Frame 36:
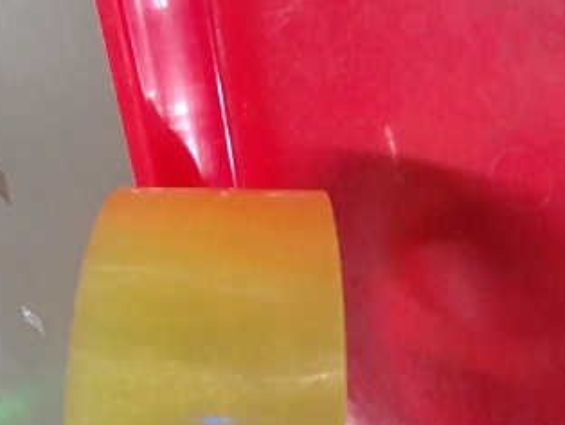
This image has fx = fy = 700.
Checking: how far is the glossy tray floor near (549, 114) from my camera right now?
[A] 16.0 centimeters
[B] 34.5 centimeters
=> [A] 16.0 centimeters
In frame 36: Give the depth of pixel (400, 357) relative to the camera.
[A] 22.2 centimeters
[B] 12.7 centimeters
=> [A] 22.2 centimeters
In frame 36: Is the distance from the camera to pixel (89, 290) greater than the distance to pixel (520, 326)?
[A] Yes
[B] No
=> [B] No
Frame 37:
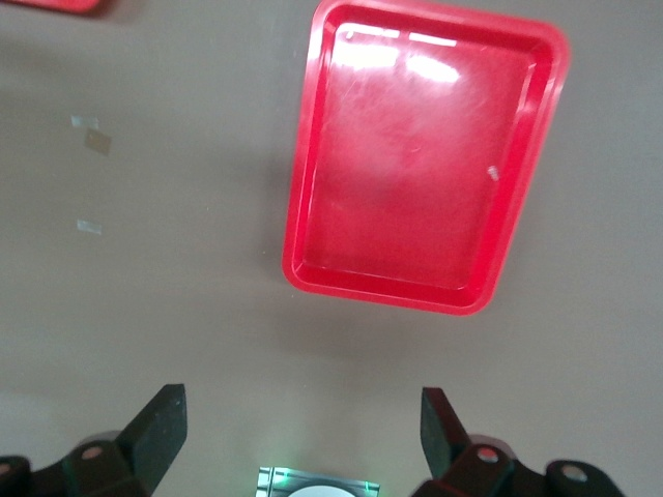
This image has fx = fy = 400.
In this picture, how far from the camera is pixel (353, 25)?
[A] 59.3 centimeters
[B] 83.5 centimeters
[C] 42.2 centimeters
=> [C] 42.2 centimeters
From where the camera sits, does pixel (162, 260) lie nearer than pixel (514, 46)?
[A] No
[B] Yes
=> [A] No
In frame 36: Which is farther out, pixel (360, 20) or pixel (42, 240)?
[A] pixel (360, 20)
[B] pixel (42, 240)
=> [B] pixel (42, 240)
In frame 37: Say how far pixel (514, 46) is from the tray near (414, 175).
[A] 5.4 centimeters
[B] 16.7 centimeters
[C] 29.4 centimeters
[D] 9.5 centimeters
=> [B] 16.7 centimeters
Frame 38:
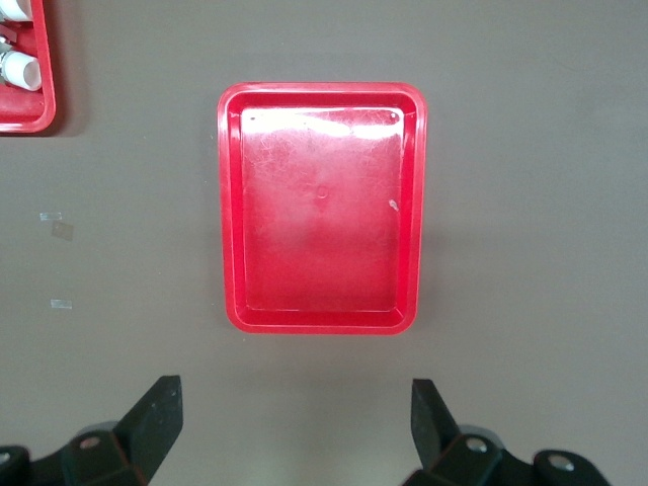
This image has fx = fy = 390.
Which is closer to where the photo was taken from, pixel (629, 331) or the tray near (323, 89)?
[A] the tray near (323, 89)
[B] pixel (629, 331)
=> [A] the tray near (323, 89)
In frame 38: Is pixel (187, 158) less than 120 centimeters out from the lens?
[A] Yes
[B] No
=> [A] Yes
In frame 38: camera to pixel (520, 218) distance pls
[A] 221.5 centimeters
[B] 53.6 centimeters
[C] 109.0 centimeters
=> [B] 53.6 centimeters
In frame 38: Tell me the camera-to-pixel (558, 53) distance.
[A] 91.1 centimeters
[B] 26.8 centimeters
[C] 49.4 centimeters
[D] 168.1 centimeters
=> [C] 49.4 centimeters
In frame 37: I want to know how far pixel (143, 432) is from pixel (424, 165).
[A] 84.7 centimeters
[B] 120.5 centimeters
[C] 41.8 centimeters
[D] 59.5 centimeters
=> [C] 41.8 centimeters
